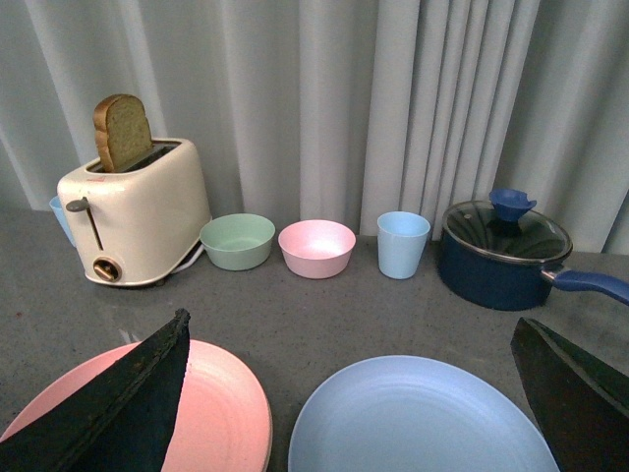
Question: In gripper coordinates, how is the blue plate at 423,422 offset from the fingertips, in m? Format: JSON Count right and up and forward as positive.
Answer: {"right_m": 0.096, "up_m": -0.271, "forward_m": 0.162}

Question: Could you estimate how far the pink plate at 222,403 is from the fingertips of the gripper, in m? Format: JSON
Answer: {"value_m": 0.326}

